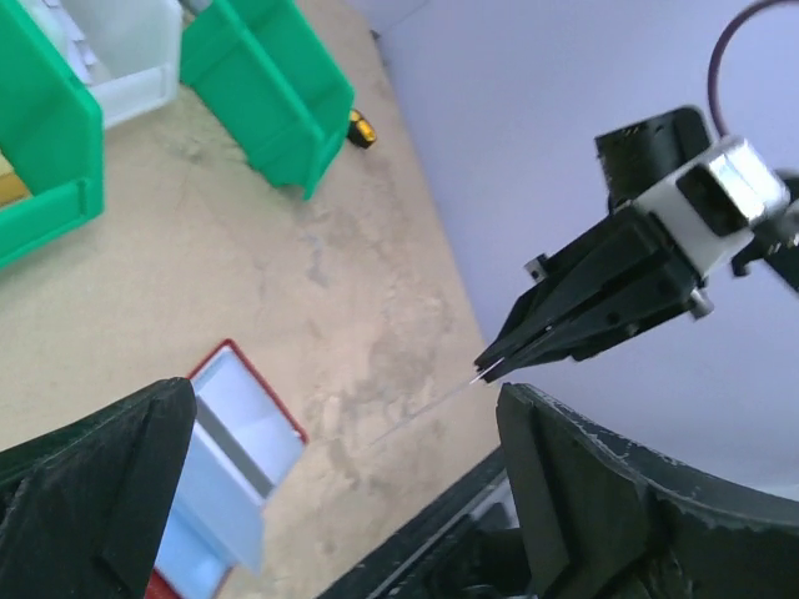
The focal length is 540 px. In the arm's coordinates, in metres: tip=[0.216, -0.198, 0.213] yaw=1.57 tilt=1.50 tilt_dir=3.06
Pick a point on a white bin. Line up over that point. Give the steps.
White bin: pixel (131, 30)
Where the gripper would land: (13, 513)
Gap right in the image: about -0.057 m (measured in the arm's xy plane; from this camera angle, the point appears right of the landing spot)
Gap up in the image: about 0.302 m
Image right, in the arm's axes = (cos(yaw), sin(yaw)) = (cos(1.57), sin(1.57)) = (0.001, 1.000)
Image up, in the arm's axes = (-sin(yaw), cos(yaw)) = (-1.000, 0.001)
Move = gap right * image right + gap up * image up = -0.057 * (0.001, 1.000) + 0.302 * (-1.000, 0.001) = (-0.302, -0.057) m
Target = tip + move = (0.216, -0.198) + (-0.302, -0.057) = (-0.086, -0.255) m
Length of the move = sqrt((-0.302)^2 + (-0.057)^2) = 0.307 m
Lined up before the move (within 0.02 m)? 0.307 >= 0.02, so no
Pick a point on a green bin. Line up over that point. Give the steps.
Green bin: pixel (260, 69)
Where the gripper would land: (13, 513)
Gap right in the image: about 0.031 m
Gap up in the image: about 0.341 m
Image right, in the arm's axes = (cos(yaw), sin(yaw)) = (cos(1.57), sin(1.57)) = (0.001, 1.000)
Image up, in the arm's axes = (-sin(yaw), cos(yaw)) = (-1.000, 0.001)
Move = gap right * image right + gap up * image up = 0.031 * (0.001, 1.000) + 0.341 * (-1.000, 0.001) = (-0.341, 0.031) m
Target = tip + move = (0.216, -0.198) + (-0.341, 0.031) = (-0.125, -0.167) m
Length of the move = sqrt((-0.341)^2 + 0.031^2) = 0.342 m
Lined up before the move (within 0.02 m)? 0.342 >= 0.02, so no
